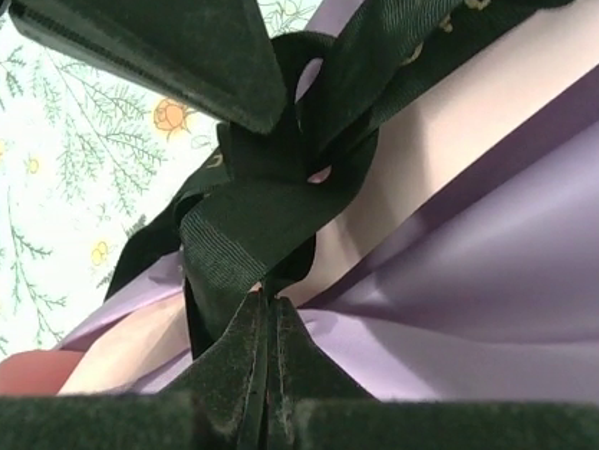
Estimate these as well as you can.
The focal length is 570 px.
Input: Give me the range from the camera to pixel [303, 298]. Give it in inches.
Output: It's roughly 6.9 in from the lens.
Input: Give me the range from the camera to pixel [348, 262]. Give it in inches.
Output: It's roughly 6.6 in from the lens.
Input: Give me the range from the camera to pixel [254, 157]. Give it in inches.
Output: It's roughly 5.9 in from the lens.
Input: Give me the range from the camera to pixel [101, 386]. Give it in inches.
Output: It's roughly 7.4 in from the lens.
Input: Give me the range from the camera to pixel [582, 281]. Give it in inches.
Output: It's roughly 5.4 in from the lens.
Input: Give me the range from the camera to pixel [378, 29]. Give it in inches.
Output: It's roughly 5.2 in from the lens.
